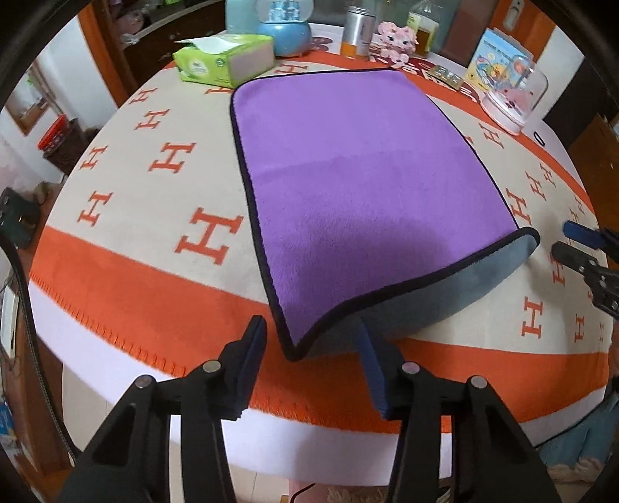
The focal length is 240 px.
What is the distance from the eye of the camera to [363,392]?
0.150 meters

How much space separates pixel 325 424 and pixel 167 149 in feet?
1.013

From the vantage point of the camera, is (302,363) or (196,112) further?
(196,112)

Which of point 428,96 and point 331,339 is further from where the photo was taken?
point 428,96

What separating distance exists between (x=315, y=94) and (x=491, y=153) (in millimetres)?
269

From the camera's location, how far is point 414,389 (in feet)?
0.216

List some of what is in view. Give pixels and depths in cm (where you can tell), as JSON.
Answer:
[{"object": "purple towel", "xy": [359, 170], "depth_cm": 20.7}, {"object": "green tissue box", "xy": [222, 57]}, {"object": "pink toy", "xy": [395, 38]}, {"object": "metal can", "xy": [357, 28]}, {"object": "blue snow globe", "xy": [284, 26]}]

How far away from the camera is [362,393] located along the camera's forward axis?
15.0cm

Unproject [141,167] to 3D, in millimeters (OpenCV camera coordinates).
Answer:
(-190, -108, 207)

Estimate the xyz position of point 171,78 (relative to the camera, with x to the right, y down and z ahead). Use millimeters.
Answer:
(-248, -334, 281)

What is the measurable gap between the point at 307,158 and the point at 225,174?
7.8 cm

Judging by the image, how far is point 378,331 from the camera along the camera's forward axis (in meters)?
0.099

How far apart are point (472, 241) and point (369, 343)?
173mm

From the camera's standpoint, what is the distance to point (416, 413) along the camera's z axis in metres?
0.055

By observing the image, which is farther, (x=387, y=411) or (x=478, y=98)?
(x=478, y=98)

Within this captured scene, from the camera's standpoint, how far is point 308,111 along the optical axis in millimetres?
232

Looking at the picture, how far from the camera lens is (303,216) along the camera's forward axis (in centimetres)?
18.7

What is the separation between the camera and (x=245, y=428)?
136 millimetres
